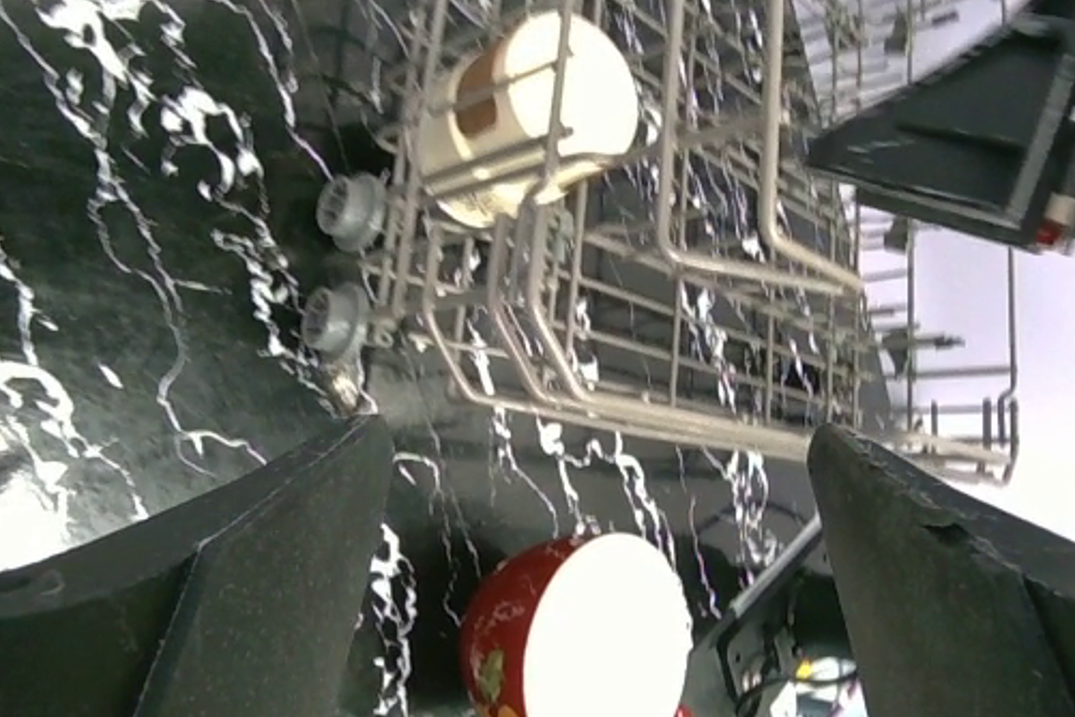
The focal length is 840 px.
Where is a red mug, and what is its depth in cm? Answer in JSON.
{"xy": [576, 634], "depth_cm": 37.2}
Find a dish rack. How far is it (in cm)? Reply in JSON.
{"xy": [709, 299], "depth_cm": 61.3}
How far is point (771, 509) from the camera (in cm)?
64.6
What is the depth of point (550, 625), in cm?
36.0
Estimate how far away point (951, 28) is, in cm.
72.0
